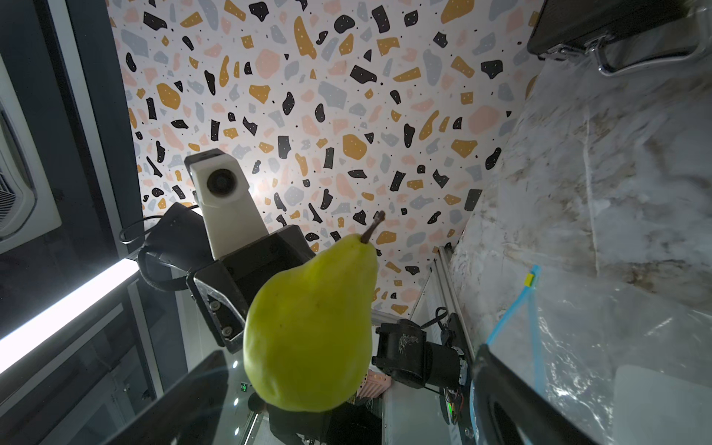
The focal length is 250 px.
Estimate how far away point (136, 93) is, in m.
0.662
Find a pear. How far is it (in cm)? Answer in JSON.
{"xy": [307, 328], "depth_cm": 10.6}
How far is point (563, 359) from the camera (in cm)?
26.2
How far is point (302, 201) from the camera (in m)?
0.711
